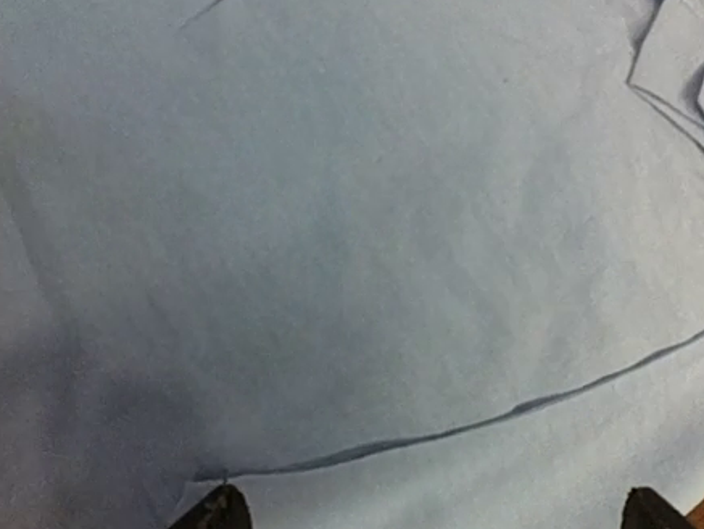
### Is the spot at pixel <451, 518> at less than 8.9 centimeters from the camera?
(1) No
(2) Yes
(1)

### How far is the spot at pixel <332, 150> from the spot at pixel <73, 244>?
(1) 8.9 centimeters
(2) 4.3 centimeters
(1)

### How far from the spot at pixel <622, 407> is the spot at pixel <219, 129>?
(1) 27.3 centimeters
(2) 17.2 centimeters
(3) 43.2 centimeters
(2)

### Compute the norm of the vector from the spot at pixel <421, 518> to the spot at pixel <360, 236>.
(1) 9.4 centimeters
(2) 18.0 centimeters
(1)

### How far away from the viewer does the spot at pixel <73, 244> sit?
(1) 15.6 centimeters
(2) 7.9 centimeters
(1)

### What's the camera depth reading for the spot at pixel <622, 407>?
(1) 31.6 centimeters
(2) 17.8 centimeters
(2)

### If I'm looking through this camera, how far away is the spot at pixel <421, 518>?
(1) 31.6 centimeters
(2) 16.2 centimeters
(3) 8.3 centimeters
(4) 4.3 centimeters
(2)

